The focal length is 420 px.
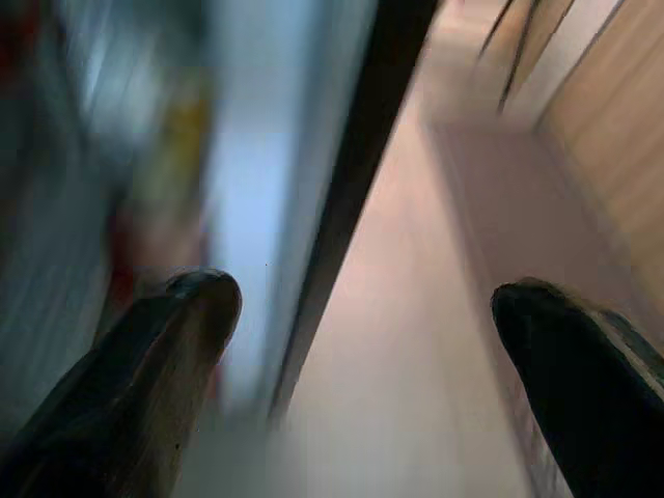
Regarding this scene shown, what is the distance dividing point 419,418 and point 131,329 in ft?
2.652

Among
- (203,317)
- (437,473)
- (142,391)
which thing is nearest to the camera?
(142,391)

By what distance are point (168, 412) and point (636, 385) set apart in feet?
0.239

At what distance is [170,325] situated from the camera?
0.231 ft

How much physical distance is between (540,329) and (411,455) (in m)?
0.768

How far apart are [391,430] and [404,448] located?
0.038 meters

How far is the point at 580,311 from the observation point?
0.253 feet

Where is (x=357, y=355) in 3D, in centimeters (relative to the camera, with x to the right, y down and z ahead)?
(4.9, 21.6, 82.7)

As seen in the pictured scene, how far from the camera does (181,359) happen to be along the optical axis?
0.245 ft

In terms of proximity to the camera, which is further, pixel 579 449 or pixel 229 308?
pixel 229 308

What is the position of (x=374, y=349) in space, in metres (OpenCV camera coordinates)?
(0.083, 0.207, 0.839)

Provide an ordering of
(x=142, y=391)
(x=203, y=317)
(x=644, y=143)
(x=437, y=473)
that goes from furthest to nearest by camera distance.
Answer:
(x=644, y=143) → (x=437, y=473) → (x=203, y=317) → (x=142, y=391)

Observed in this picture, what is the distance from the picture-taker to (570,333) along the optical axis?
7.6 cm

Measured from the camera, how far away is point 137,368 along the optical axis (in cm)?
6.2

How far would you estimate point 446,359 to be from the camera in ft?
2.803

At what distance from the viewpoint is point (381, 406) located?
0.787 meters

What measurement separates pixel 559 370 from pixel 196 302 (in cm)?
7.0

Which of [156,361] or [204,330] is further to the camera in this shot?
[204,330]

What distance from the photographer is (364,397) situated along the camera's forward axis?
789 millimetres

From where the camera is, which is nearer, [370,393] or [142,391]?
[142,391]

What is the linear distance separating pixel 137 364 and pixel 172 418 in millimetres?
16

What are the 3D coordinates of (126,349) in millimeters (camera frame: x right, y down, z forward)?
(-32, 16, 65)

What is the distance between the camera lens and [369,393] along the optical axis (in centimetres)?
79.5
